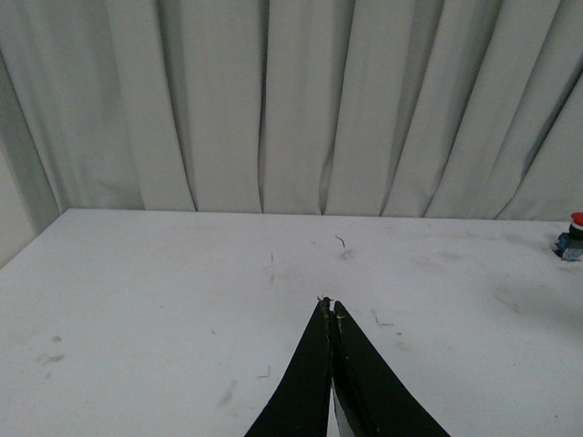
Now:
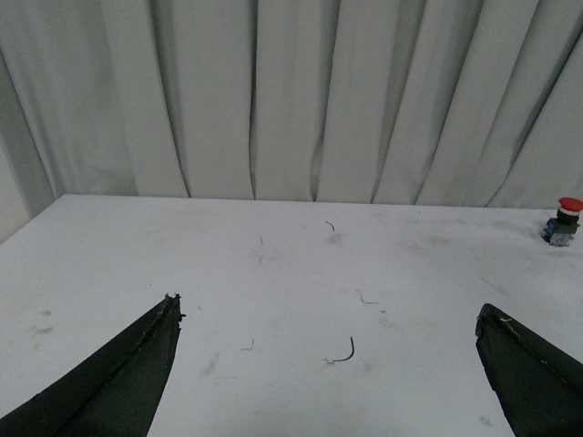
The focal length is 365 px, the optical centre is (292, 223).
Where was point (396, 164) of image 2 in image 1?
[407, 177]
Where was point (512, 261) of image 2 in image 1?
[525, 278]
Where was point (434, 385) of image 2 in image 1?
[455, 414]
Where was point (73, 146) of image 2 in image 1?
[78, 159]
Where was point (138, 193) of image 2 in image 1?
[145, 207]
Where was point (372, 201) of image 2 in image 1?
[381, 214]
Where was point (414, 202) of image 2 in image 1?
[424, 215]
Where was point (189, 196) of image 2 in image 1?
[197, 210]
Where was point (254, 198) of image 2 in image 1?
[262, 211]
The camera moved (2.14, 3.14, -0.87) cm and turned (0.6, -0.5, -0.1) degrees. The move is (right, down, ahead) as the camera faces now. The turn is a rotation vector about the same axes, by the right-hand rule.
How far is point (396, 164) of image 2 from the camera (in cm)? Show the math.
Match in image 1: (407, 177)
Lens distortion: small
Without the rotation = (407, 177) rotated by (-0.6, 0.5, 0.1) degrees = (410, 181)
Shift in y = 181 - 164 = 17 px
Pixels from centre = 181 - 223 = -42 px
Depth = (focal length * move down - pixels from centre * move ahead) / shift = (365 * 3.14 - (-42) * (-0.87)) / 17 = (1146.1 - 36.54) / 17 = 1109.56 / 17 = 65.3 cm
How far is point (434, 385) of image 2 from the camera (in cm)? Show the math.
Match in image 1: (455, 414)
Lens distortion: small
Without the rotation = (455, 414) rotated by (-0.6, 0.5, 0.1) degrees = (459, 420)
Shift in y = 420 - 385 = 35 px
Pixels from centre = 420 - 223 = 197 px
Depth = (focal length * move down - pixels from centre * move ahead) / shift = (365 * 3.14 - 197 * (-0.87)) / 35 = (1146.1 - (-171.39)) / 35 = 1317.49 / 35 = 37.6 cm
